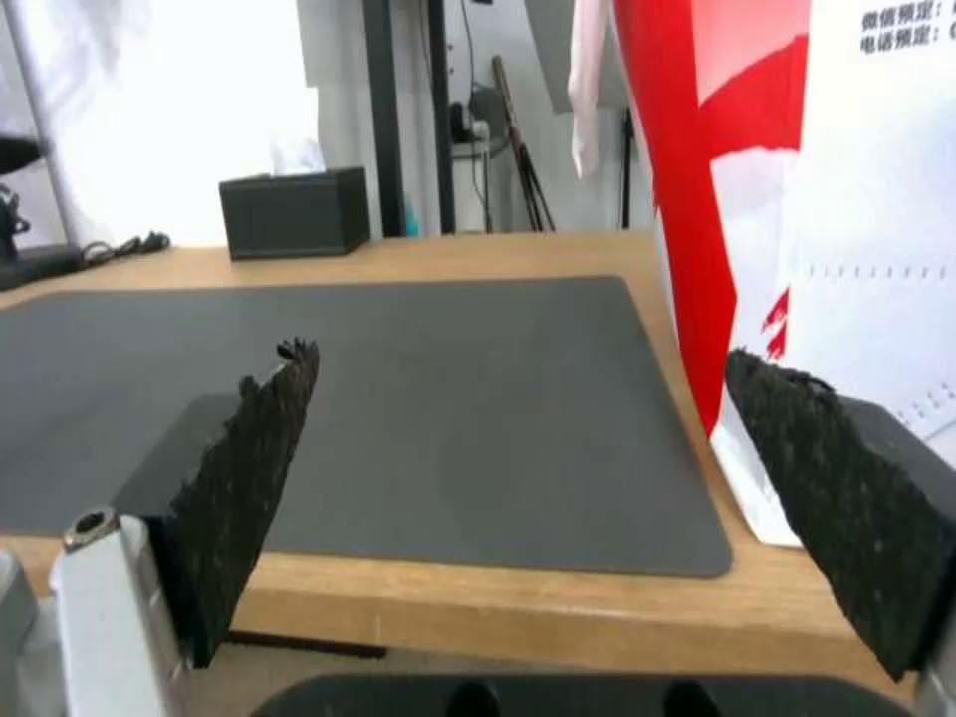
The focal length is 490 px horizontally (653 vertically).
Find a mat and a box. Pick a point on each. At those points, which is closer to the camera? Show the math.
Mat: pixel (428, 399), depth ≈ 37.3 cm
Box: pixel (295, 210), depth ≈ 75.7 cm
Comparison: 37.3 < 75.7
Closer: mat
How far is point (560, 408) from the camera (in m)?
0.348
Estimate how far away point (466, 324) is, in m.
0.494
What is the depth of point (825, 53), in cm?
18.1
